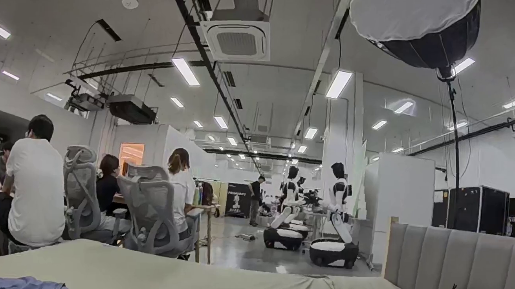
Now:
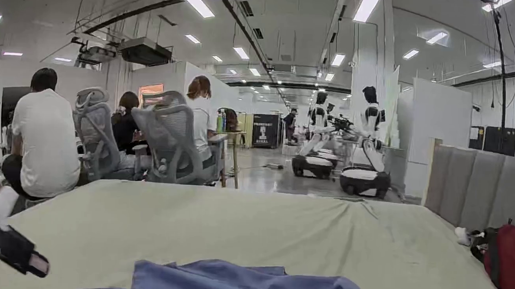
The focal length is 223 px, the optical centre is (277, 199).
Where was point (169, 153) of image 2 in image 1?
[149, 223]
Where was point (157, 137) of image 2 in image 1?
[138, 205]
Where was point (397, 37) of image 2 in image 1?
[366, 110]
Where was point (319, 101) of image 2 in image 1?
[291, 176]
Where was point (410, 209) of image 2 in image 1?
[370, 282]
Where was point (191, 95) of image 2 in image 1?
[172, 170]
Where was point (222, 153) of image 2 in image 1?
[198, 226]
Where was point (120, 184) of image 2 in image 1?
[101, 247]
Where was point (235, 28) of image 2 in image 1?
[217, 98]
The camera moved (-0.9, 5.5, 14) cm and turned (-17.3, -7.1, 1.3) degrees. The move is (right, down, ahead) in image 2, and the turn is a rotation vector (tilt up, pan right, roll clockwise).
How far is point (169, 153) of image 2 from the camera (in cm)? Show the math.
Same point in image 1: (149, 223)
Lens distortion: too large to triangulate
Depth by eye ≈ 142.2 cm
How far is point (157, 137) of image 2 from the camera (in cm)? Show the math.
Same point in image 1: (138, 205)
Lens distortion: too large to triangulate
Depth by eye ≈ 134.0 cm
